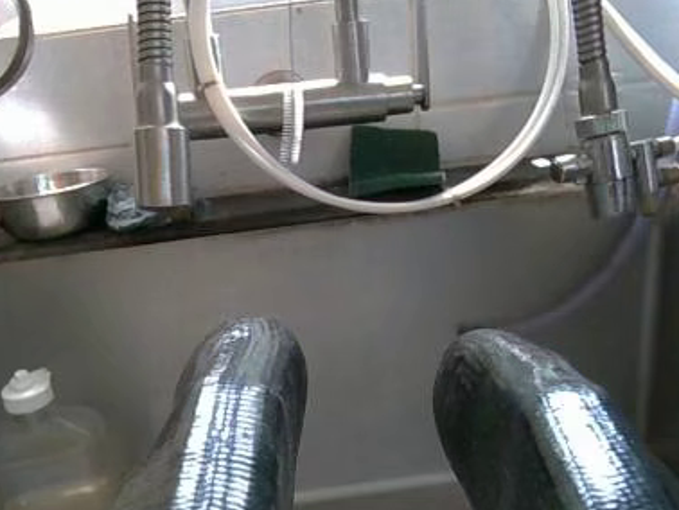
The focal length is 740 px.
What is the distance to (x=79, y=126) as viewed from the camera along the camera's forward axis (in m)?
0.495

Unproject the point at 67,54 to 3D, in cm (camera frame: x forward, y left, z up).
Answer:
(48.2, 17.9, 13.1)

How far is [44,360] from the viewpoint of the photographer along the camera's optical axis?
486 millimetres

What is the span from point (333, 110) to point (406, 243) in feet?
0.322

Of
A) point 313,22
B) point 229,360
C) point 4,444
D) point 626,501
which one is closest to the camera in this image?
point 626,501

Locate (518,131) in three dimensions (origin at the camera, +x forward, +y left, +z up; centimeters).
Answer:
(52.6, -12.6, 8.7)

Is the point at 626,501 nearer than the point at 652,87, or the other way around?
the point at 626,501

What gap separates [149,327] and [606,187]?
11.78 inches

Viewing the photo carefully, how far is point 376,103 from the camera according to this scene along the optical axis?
470mm

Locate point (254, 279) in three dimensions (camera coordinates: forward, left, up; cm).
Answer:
(48.3, 5.7, -1.7)

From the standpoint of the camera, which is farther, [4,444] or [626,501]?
[4,444]

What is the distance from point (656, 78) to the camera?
0.445 metres

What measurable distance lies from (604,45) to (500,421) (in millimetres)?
319

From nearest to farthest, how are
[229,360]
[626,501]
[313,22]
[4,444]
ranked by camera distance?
[626,501], [229,360], [4,444], [313,22]

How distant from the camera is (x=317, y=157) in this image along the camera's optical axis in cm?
50.2

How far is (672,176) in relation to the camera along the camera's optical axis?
37.5 cm

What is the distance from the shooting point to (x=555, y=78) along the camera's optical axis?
0.497 metres

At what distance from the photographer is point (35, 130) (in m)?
0.491

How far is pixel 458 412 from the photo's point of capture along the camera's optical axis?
0.095 m

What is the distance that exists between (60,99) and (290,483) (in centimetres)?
46.7

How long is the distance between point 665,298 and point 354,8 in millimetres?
279

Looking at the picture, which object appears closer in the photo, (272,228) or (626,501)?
(626,501)

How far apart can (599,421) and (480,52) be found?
1.549ft
